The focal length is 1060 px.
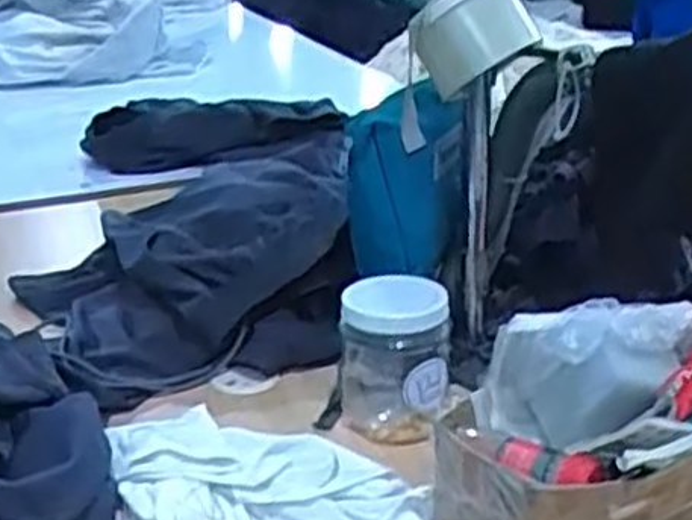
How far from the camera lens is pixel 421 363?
888 mm

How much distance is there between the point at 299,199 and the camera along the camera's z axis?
3.526 feet

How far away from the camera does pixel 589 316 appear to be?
0.78m

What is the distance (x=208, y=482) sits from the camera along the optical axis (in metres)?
0.81

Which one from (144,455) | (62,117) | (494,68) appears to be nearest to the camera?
(144,455)

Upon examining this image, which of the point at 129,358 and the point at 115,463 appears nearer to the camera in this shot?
the point at 115,463

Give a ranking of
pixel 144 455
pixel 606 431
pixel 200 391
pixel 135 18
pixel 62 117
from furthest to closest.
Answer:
pixel 62 117
pixel 135 18
pixel 200 391
pixel 144 455
pixel 606 431

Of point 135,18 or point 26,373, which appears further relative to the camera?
point 135,18

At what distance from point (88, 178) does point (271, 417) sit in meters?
0.77

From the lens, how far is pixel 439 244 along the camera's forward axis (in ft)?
3.37

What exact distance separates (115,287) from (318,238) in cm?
23.3

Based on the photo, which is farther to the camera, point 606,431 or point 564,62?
point 564,62

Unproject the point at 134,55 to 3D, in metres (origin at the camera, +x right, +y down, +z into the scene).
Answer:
(-0.424, -0.409, 2.080)

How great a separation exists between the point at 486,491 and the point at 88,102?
163.4 centimetres

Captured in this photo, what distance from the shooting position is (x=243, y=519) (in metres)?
0.79

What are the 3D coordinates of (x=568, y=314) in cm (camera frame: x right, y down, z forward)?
(15.8, 3.9, 77.0)

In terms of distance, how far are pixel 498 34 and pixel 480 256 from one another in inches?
8.62

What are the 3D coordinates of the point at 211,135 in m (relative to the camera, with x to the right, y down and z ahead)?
(-0.197, -0.181, 1.528)

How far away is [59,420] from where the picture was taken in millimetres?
813

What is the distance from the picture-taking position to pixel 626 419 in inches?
28.80

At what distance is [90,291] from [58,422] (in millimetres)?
323

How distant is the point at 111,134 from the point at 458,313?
29.28 inches

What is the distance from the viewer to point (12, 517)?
751 mm
